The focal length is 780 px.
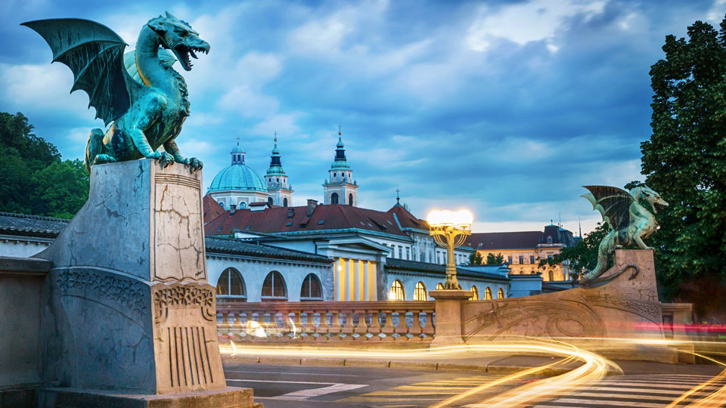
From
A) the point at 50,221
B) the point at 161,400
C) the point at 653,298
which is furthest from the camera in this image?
the point at 50,221

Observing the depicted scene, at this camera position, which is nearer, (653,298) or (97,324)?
(97,324)

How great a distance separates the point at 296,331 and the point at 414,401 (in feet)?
29.6

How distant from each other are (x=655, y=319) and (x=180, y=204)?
11.9 metres

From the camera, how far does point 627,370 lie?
14.0m

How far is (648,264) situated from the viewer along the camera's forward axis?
16.2 meters

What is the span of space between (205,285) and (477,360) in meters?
8.97

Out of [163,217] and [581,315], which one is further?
[581,315]

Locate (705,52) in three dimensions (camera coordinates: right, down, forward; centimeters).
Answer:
(1351, -599, 3081)

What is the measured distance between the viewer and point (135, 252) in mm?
6906

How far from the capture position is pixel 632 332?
15.9 meters

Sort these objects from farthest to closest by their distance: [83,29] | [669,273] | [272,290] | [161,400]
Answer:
[272,290], [669,273], [83,29], [161,400]

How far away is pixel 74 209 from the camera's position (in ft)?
216

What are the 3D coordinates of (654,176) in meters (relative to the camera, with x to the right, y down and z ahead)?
(11.44, -1.08, 30.62)

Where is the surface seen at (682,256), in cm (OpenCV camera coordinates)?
(1201, 198, 2933)

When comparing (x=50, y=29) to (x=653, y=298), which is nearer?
(x=50, y=29)

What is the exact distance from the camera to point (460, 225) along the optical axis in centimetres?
2070

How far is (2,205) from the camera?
6581 cm

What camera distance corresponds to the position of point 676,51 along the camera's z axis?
104 ft

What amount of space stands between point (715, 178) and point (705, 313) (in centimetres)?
576

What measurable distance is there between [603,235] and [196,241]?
3666 centimetres

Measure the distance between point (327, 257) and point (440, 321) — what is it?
44.8 m

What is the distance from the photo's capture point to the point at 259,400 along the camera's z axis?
9.31 meters
